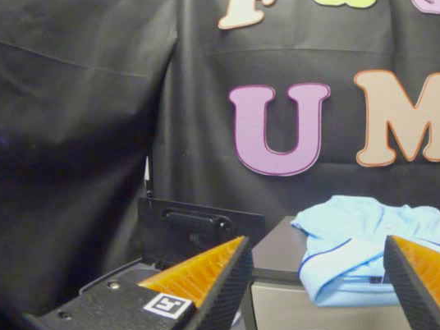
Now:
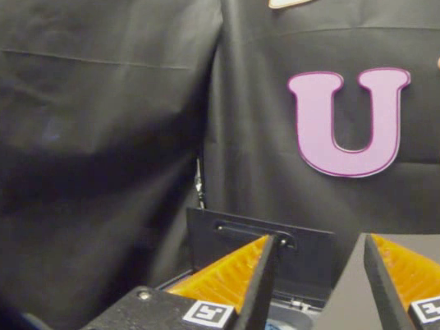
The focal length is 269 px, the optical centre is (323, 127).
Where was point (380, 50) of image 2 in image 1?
[307, 68]
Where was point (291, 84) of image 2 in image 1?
[232, 95]
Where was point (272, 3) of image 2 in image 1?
[221, 24]
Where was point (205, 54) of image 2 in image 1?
[160, 66]
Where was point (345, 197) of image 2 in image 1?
[275, 192]
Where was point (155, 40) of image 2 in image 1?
[120, 50]
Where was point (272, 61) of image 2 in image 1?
[216, 75]
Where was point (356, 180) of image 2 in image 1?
[284, 178]
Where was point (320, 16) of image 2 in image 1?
[260, 37]
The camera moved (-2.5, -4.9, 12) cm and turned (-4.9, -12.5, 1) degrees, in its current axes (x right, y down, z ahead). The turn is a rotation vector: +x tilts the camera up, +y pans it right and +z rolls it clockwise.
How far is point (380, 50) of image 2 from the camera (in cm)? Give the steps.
In image 1: (307, 68)
Lens distortion: too large to triangulate
Depth by eye: about 63.1 cm
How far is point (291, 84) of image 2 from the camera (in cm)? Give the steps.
In image 1: (232, 95)
Lens distortion: too large to triangulate
Depth by eye: about 70.6 cm
